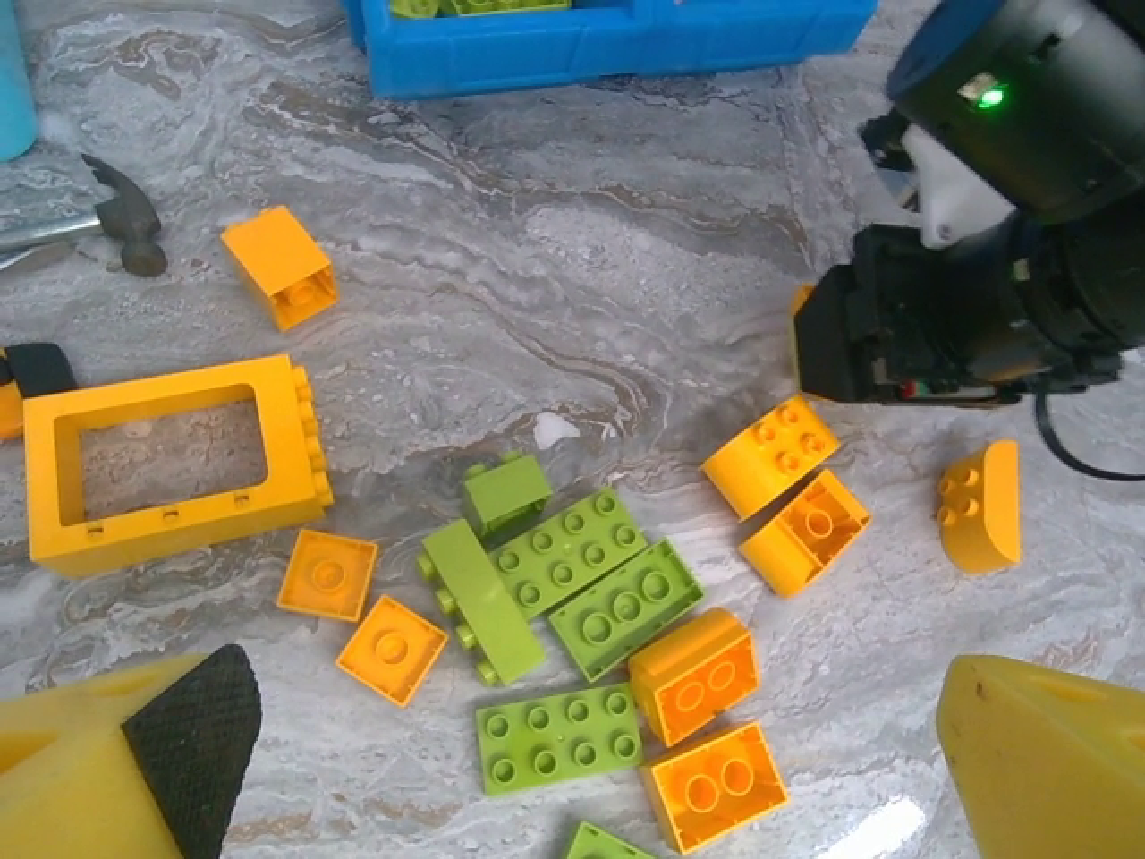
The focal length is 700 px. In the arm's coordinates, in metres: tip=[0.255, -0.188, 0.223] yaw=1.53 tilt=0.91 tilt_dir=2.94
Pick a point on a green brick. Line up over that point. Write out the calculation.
Green brick: pixel (575, 734)
Spot straight below the gripper: (488, 738)
Gap right in the image ≈ 0.034 m
Gap up in the image ≈ 0.002 m
Image right, in the arm's axes = (cos(yaw), sin(yaw)) = (cos(1.53), sin(1.53)) = (0.041, 0.999)
Image up, in the arm's axes = (-sin(yaw), cos(yaw)) = (-0.999, 0.041)
Move = gap right * image right + gap up * image up = 0.034 * (0.041, 0.999) + 0.002 * (-0.999, 0.041) = (-0.001, 0.034) m
Goal = tip + move = (0.255, -0.188) + (-0.001, 0.034) = (0.254, -0.154) m
Length of the move = sqrt((-0.001)^2 + 0.034^2) = 0.034 m
Already lined up (within 0.02 m)? 0.034 >= 0.02, so no
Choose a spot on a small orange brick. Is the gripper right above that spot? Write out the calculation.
Small orange brick: pixel (331, 568)
Spot straight below the gripper: (488, 738)
Gap right in the image ≈ -0.067 m
Gap up in the image ≈ 0.062 m
Image right, in the arm's axes = (cos(yaw), sin(yaw)) = (cos(1.53), sin(1.53)) = (0.041, 0.999)
Image up, in the arm's axes = (-sin(yaw), cos(yaw)) = (-0.999, 0.041)
Move = gap right * image right + gap up * image up = -0.067 * (0.041, 0.999) + 0.062 * (-0.999, 0.041) = (-0.065, -0.064) m
Goal = tip + move = (0.255, -0.188) + (-0.065, -0.064) = (0.190, -0.252) m
Length of the move = sqrt((-0.065)^2 + (-0.064)^2) = 0.091 m
Lined up (within 0.02 m)? 0.091 >= 0.02, so no
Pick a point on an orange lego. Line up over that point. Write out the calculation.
Orange lego: pixel (698, 671)
Spot straight below the gripper: (488, 738)
Gap right in the image ≈ 0.079 m
Gap up in the image ≈ 0.025 m
Image right, in the arm's axes = (cos(yaw), sin(yaw)) = (cos(1.53), sin(1.53)) = (0.041, 0.999)
Image up, in the arm's axes = (-sin(yaw), cos(yaw)) = (-0.999, 0.041)
Move = gap right * image right + gap up * image up = 0.079 * (0.041, 0.999) + 0.025 * (-0.999, 0.041) = (-0.022, 0.080) m
Goal = tip + move = (0.255, -0.188) + (-0.022, 0.080) = (0.233, -0.108) m
Length of the move = sqrt((-0.022)^2 + 0.080^2) = 0.083 m
Already lined up (within 0.02 m)? 0.083 >= 0.02, so no
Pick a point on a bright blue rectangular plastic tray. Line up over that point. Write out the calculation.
Bright blue rectangular plastic tray: pixel (467, 54)
Spot straight below the gripper: (488, 738)
Gap right in the image ≈ -0.034 m
Gap up in the image ≈ 0.320 m
Image right, in the arm's axes = (cos(yaw), sin(yaw)) = (cos(1.53), sin(1.53)) = (0.041, 0.999)
Image up, in the arm's axes = (-sin(yaw), cos(yaw)) = (-0.999, 0.041)
Move = gap right * image right + gap up * image up = -0.034 * (0.041, 0.999) + 0.320 * (-0.999, 0.041) = (-0.321, -0.021) m
Goal = tip + move = (0.255, -0.188) + (-0.321, -0.021) = (-0.066, -0.209) m
Length of the move = sqrt((-0.321)^2 + (-0.021)^2) = 0.322 m
Already lined up (within 0.02 m)? 0.322 >= 0.02, so no
